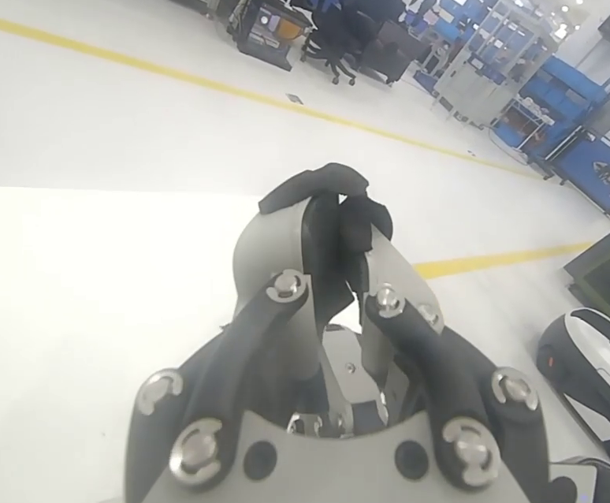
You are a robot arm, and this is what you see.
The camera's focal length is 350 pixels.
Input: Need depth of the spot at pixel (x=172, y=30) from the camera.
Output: 2.36 meters
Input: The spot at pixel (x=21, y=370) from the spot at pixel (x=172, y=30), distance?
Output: 2.70 meters
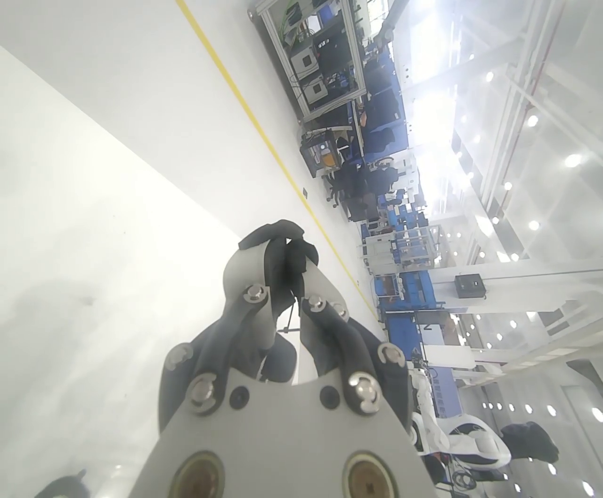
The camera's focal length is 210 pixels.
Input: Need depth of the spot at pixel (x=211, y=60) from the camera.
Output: 1.52 meters
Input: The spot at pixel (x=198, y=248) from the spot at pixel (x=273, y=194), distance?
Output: 1.73 meters
